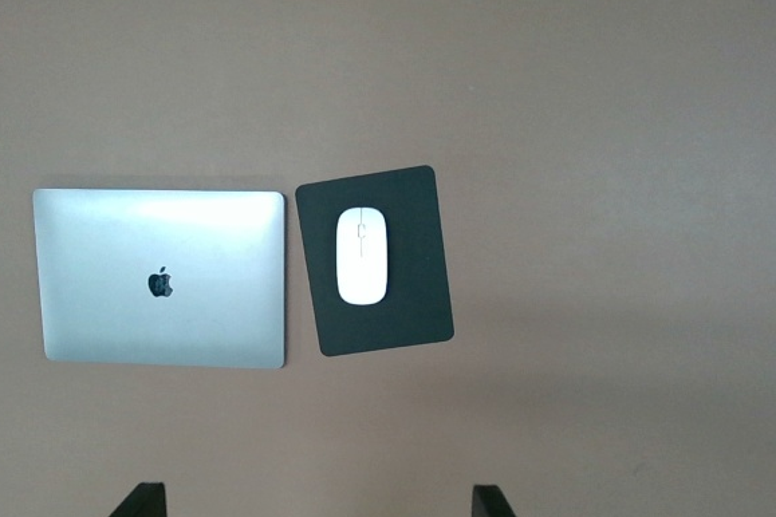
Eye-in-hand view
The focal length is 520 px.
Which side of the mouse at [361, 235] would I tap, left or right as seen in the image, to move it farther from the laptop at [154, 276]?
Left.
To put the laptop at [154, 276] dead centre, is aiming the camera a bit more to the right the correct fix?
No.
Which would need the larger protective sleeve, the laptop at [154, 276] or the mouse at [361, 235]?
The laptop.
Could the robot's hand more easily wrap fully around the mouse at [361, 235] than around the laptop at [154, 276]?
Yes.
